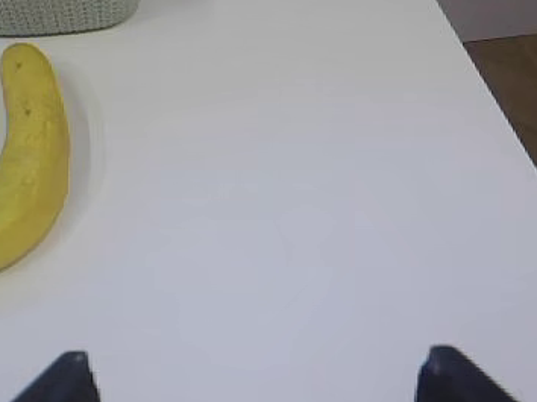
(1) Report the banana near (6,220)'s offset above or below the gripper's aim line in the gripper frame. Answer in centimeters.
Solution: down: 9 cm
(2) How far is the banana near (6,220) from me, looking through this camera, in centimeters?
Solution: approx. 39 cm
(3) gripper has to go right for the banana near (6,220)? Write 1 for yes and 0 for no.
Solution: 0
